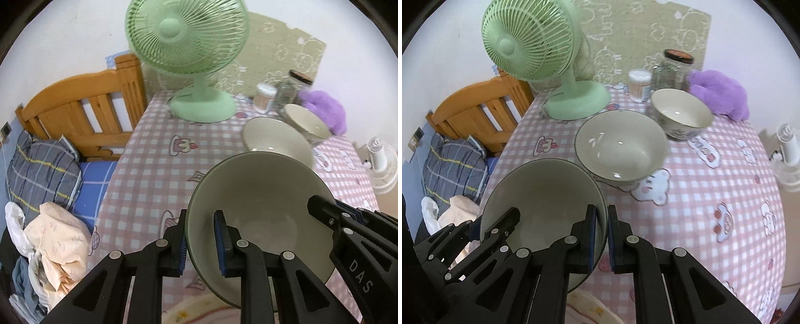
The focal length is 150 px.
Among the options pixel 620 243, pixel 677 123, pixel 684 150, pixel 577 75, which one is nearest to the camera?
pixel 620 243

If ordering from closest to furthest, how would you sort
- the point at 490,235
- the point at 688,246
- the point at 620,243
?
1. the point at 620,243
2. the point at 490,235
3. the point at 688,246

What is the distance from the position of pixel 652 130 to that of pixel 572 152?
0.497 ft

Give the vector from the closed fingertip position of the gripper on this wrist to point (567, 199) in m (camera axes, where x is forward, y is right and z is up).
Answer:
(0.016, -0.032, 0.009)

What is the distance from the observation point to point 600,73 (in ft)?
1.275

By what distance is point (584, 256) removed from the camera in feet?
0.228

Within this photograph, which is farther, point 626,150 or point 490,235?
point 626,150

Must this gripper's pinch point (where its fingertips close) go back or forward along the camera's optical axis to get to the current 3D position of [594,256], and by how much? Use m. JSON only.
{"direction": "back", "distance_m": 0.035}

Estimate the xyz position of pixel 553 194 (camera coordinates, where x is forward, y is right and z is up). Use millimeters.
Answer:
(149, -47, -24)

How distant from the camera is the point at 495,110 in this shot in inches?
19.63

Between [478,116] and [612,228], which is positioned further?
[478,116]

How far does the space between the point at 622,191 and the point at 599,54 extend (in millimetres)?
371

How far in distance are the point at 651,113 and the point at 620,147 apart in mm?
151

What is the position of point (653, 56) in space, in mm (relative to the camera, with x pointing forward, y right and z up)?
(313, 149, 314)

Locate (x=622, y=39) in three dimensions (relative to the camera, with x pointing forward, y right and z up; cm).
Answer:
(29.0, 5.8, 34.2)

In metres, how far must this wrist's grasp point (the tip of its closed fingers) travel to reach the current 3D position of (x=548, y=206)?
0.059

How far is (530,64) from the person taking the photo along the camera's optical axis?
18.6 centimetres

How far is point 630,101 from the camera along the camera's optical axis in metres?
0.357

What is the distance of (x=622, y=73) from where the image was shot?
380mm

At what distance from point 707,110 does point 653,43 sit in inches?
9.15

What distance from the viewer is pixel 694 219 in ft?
0.647

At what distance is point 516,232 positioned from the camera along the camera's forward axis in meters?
0.138

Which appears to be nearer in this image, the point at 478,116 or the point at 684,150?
the point at 684,150

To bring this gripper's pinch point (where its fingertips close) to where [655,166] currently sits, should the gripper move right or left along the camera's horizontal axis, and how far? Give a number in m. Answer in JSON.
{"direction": "right", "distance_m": 0.066}

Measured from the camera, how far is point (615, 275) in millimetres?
171

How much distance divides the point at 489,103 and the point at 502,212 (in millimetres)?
585
